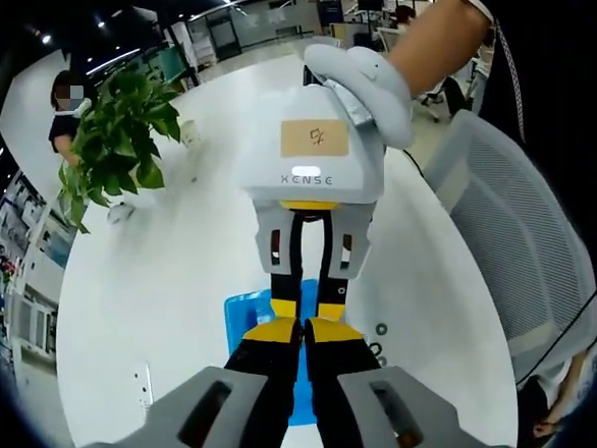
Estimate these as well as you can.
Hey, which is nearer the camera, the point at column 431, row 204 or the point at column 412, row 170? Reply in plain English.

Comparing how far the point at column 431, row 204 and the point at column 412, row 170 are from the camera, the nearer is the point at column 431, row 204.

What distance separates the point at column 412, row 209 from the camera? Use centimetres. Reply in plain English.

From the lens, the point at column 412, row 209 is about 33.0 centimeters away.

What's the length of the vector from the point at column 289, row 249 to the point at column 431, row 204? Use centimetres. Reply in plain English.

The direct distance between the point at column 289, row 249 and the point at column 431, row 204 works out to 29.8 centimeters.

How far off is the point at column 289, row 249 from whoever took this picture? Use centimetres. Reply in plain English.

The point at column 289, row 249 lies at roughly 16.0 centimeters from the camera.

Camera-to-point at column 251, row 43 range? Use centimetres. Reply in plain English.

The distance between the camera and the point at column 251, row 43 comes out to 417.9 centimeters.

